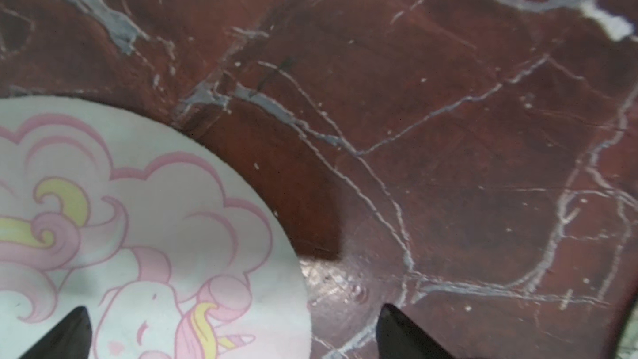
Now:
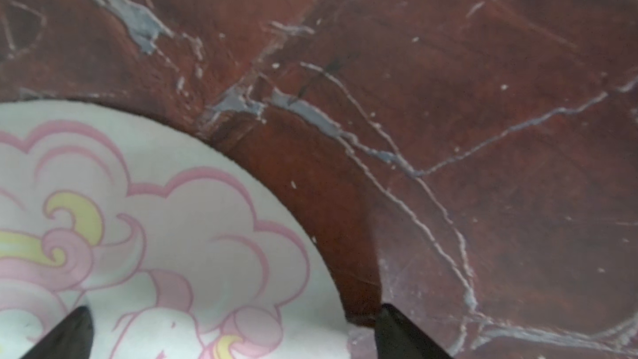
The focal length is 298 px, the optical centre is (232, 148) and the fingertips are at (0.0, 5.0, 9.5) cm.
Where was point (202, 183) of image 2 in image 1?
[177, 167]
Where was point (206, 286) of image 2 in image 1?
[182, 259]
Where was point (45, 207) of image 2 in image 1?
[35, 192]
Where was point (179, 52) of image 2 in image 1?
[154, 53]
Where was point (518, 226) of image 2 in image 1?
[442, 195]
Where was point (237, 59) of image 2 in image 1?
[205, 58]
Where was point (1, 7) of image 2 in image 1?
out of view
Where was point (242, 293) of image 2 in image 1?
[215, 264]
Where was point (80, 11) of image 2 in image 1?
[66, 17]
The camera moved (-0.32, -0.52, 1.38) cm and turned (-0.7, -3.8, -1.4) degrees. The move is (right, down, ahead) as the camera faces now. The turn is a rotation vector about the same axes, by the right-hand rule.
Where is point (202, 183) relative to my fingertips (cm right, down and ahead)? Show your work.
Match in image 1: (177, 167)
Lens distortion: small
Without the rotation = (177, 167) rotated by (0.7, 3.8, 1.4) degrees = (197, 162)
Parallax in y = 162 - 183 = -21 px
Pixels from centre = 162 - 148 = 14 px
Depth = (focal length × move down - pixels from centre × move ahead) / parallax = (298 × (-0.52) - 14 × 1.38) / (-21) = (-154.96 - 19.32) / (-21) = -174.28 / (-21) = 8.3 cm
Right of the camera = (x - centre x) × depth / focal length = (202 - 232) × 8.3 / 298 = -0.8 cm
Down from the camera = (y - centre y) × depth / focal length = (183 - 148) × 8.3 / 298 = 1.0 cm
From the fingertips = (right, down, depth) - fingertips = (-0.8, 1.0, 8.3) - (0.0, 5.0, 9.5) = (-0.8, -4.0, -1.2) cm
Is that point where the fingertips would close? no
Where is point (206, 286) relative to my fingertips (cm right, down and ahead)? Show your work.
Match in image 1: (182, 259)
Lens distortion: small
Without the rotation = (182, 259) rotated by (0.7, 3.8, 1.4) degrees = (200, 253)
Parallax in y = 253 - 286 = -33 px
Pixels from centre = 253 - 148 = 105 px
Depth = (focal length × move down - pixels from centre × move ahead) / parallax = (298 × (-0.52) - 105 × 1.38) / (-33) = (-154.96 - 144.9) / (-33) = -299.86 / (-33) = 9.1 cm
Right of the camera ≈ -0.8 cm
Down from the camera ≈ 3.9 cm
From the fingertips = (right, down, depth) - fingertips = (-0.8, 3.9, 9.1) - (0.0, 5.0, 9.5) = (-0.8, -1.1, -0.4) cm
Is that point where the fingertips would close? maybe
